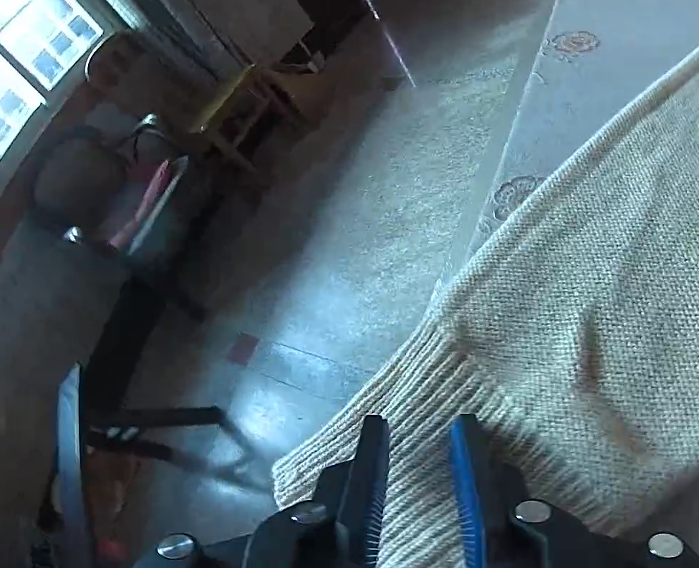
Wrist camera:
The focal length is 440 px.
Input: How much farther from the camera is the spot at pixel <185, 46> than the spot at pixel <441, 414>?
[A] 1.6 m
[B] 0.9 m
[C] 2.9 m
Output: A
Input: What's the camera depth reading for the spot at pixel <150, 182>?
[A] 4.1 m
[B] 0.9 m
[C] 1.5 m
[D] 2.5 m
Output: C
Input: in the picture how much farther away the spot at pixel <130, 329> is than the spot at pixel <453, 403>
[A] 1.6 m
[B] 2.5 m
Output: A
